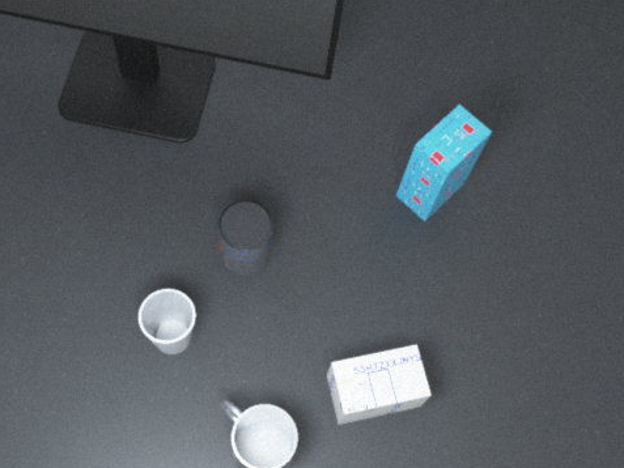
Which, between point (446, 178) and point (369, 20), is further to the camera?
point (369, 20)

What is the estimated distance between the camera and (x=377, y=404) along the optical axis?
1120 mm

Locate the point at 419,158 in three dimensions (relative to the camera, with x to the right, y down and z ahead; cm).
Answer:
(14.8, -10.4, 119.0)

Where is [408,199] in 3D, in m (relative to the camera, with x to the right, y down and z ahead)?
(0.145, -0.052, 1.298)

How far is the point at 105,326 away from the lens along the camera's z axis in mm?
1212

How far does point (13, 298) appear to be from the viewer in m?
1.217

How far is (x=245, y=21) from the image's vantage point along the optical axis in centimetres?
114.7

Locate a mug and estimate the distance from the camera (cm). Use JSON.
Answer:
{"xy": [262, 439], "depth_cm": 116.4}

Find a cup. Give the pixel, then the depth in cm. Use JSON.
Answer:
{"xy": [168, 320], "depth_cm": 121.6}

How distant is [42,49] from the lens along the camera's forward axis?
4.518ft

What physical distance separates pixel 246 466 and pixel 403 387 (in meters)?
0.228

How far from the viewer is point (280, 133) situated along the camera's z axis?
1349mm

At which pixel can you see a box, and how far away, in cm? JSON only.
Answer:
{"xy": [442, 162], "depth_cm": 116.1}

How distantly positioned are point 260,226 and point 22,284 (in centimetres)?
35.7

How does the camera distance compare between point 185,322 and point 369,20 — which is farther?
point 369,20

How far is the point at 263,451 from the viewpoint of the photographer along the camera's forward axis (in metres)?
1.158

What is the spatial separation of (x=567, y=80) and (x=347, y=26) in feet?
1.225

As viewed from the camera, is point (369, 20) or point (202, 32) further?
point (369, 20)

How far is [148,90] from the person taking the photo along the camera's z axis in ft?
4.430

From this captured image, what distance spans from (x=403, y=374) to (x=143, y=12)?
0.601 m
